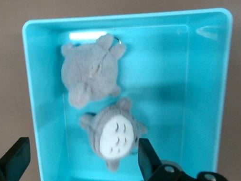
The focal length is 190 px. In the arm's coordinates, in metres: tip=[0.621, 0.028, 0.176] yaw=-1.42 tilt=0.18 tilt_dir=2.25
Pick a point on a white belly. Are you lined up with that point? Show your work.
White belly: pixel (116, 133)
Spot straight below the gripper: (105, 95)
Gap right in the image ≈ 0.024 m
Gap up in the image ≈ -0.042 m
Image right, in the arm's axes = (cos(yaw), sin(yaw)) = (cos(-1.42), sin(-1.42)) = (0.150, -0.989)
Image up, in the arm's axes = (-sin(yaw), cos(yaw)) = (0.989, 0.150)
Move = gap right * image right + gap up * image up = 0.024 * (0.150, -0.989) + (-0.042) * (0.989, 0.150) = (-0.038, -0.030) m
New position = tip + move = (0.621, 0.028) + (-0.038, -0.030) = (0.583, -0.002) m
Length of the move = sqrt((-0.038)^2 + (-0.030)^2) = 0.048 m
Lined up (within 0.02 m)? 0.048 >= 0.02, so no
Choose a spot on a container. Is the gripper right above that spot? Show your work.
Container: pixel (170, 81)
Spot straight below the gripper: (105, 95)
Gap right in the image ≈ 0.112 m
Gap up in the image ≈ 0.026 m
Image right, in the arm's axes = (cos(yaw), sin(yaw)) = (cos(-1.42), sin(-1.42)) = (0.150, -0.989)
Image up, in the arm's axes = (-sin(yaw), cos(yaw)) = (0.989, 0.150)
Move = gap right * image right + gap up * image up = 0.112 * (0.150, -0.989) + 0.026 * (0.989, 0.150) = (0.043, -0.107) m
New position = tip + move = (0.621, 0.028) + (0.043, -0.107) = (0.664, -0.079) m
Length of the move = sqrt(0.043^2 + (-0.107)^2) = 0.115 m
Lined up (within 0.02 m)? 0.115 >= 0.02, so no
